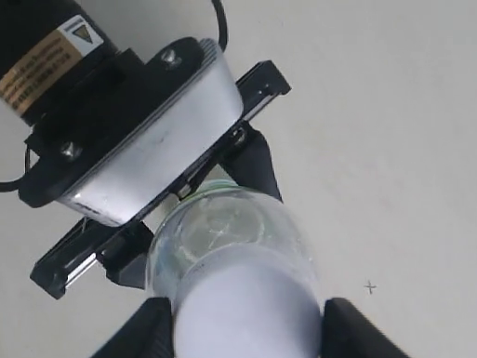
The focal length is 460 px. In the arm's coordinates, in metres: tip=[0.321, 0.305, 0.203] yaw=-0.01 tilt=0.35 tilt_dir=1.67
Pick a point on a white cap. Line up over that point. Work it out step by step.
White cap: at (245, 334)
Going straight down, the gripper lands at: (251, 248)
Gap right in the image ≈ -0.001 m
Gap up in the image ≈ 0.006 m, after correcting for the viewing angle (in raw pixels, the point is below the landing spot)
Image right, in the arm's axes = (cos(yaw), sin(yaw)) = (cos(-0.01), sin(-0.01)) = (1.000, -0.010)
Image up, in the arm's axes = (-sin(yaw), cos(yaw)) = (0.010, 1.000)
Move = gap right * image right + gap up * image up = -0.001 * (1.000, -0.010) + 0.006 * (0.010, 1.000) = (-0.001, 0.006) m
Target = tip + move = (0.321, 0.305) + (-0.001, 0.006) = (0.320, 0.311) m
Length of the move = sqrt((-0.001)^2 + 0.006^2) = 0.006 m
Already lined up (within 0.02 m)? 0.006 < 0.02, so yes
